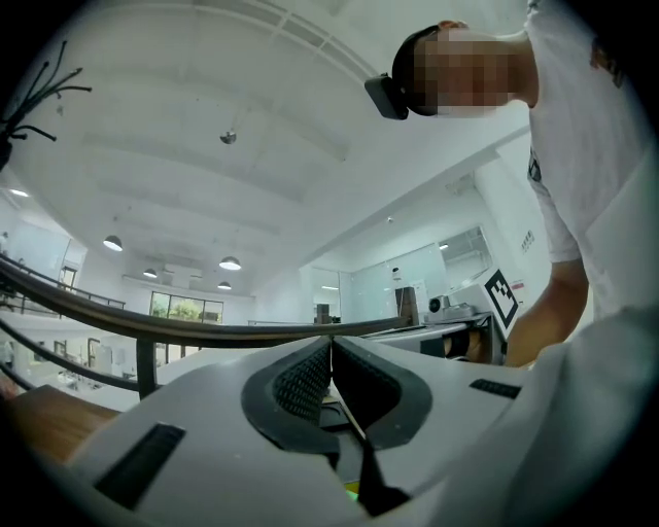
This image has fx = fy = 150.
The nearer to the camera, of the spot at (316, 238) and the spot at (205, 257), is the spot at (316, 238).
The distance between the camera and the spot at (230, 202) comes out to 12.5 ft.
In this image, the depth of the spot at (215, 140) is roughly 7.1 ft.
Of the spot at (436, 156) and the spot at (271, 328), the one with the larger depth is the spot at (436, 156).
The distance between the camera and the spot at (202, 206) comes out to 12.1 ft.
